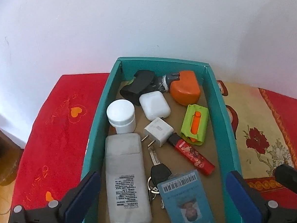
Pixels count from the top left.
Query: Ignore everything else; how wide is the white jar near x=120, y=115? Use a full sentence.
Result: The width across the white jar near x=120, y=115 works out to 4.0 cm.
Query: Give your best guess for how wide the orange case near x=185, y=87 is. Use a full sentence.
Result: The orange case near x=185, y=87 is roughly 5.5 cm across.
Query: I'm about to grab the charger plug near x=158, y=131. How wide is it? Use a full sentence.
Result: The real width of the charger plug near x=158, y=131 is roughly 3.6 cm.
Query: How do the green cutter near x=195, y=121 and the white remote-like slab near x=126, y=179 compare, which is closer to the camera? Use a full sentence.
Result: Of the two, the green cutter near x=195, y=121 and the white remote-like slab near x=126, y=179, the one nearest the camera is the white remote-like slab.
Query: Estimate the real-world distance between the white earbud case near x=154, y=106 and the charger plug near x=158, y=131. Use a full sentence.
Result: The actual distance between the white earbud case near x=154, y=106 and the charger plug near x=158, y=131 is close to 4.9 cm.
